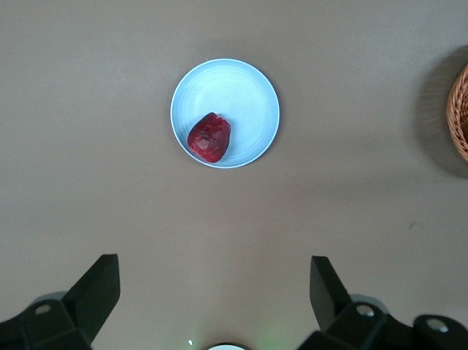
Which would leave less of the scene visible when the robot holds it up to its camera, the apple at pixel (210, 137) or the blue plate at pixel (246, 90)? the blue plate
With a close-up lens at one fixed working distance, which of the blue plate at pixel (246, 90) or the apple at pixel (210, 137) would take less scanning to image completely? the apple
